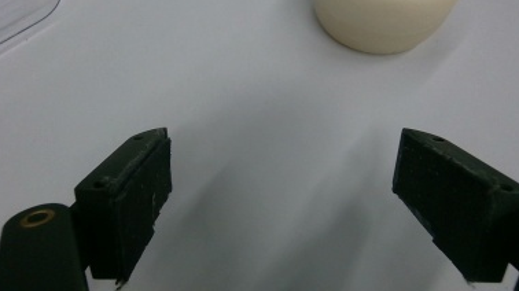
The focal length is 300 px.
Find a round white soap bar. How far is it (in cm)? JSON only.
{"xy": [385, 0], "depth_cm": 11.9}
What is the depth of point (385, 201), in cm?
12.0
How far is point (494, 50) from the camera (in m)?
0.151
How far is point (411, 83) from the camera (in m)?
0.144
